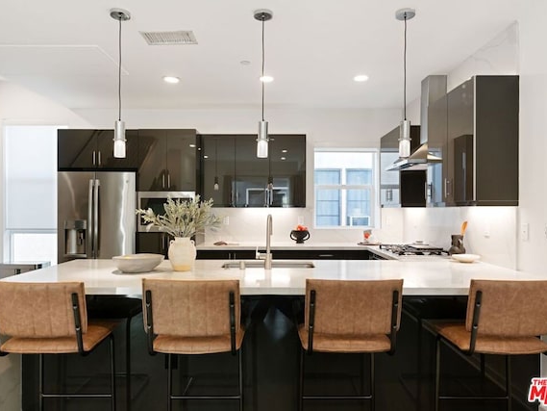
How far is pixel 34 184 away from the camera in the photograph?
4877 millimetres

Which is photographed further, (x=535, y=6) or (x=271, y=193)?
(x=271, y=193)

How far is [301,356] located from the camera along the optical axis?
2020 mm

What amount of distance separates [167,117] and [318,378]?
387 centimetres

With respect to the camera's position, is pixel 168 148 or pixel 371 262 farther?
pixel 168 148

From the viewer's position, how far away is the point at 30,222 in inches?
192

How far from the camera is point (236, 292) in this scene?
1.88m

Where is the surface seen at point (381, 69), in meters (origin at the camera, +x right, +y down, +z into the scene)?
(1.00, -1.26, 3.64)

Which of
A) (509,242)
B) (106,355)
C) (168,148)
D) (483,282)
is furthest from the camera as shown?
(168,148)

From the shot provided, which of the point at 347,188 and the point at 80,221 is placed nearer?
the point at 80,221

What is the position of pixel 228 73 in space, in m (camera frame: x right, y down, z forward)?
(-0.44, -1.28, 3.77)

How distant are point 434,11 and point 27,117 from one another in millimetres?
4734

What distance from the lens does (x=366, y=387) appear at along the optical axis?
2.28 meters

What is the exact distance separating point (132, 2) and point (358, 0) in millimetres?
1429

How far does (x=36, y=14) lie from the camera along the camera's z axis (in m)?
2.61

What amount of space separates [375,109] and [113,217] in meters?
3.49

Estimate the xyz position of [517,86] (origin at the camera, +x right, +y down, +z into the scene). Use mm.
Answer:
(1653, -807, 2664)

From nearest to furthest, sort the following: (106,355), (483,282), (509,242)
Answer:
1. (483,282)
2. (106,355)
3. (509,242)

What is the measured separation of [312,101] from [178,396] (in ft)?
11.9

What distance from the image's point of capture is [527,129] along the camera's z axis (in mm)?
2588

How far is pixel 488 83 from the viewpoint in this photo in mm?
2653

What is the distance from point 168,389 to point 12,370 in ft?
3.44

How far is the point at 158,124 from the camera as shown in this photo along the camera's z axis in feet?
16.6
